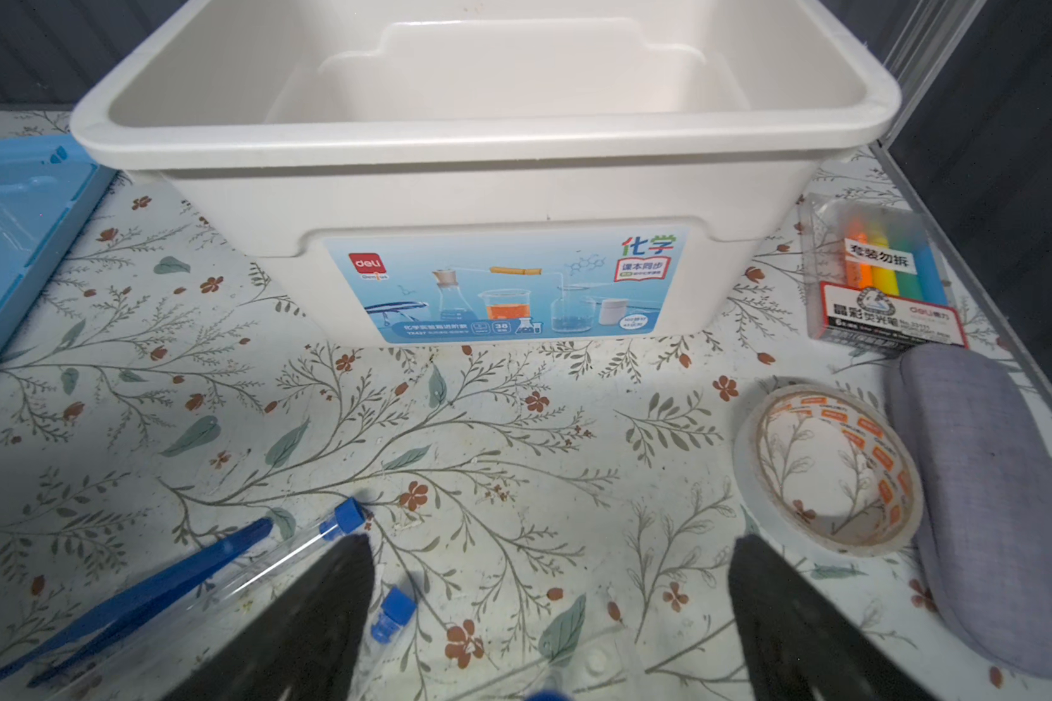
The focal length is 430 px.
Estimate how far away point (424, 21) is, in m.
0.32
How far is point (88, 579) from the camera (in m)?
0.23
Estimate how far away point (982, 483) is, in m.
0.22
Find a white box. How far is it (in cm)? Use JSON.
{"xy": [438, 147], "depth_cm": 15.4}
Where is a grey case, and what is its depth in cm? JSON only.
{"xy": [1008, 577], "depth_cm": 19.7}
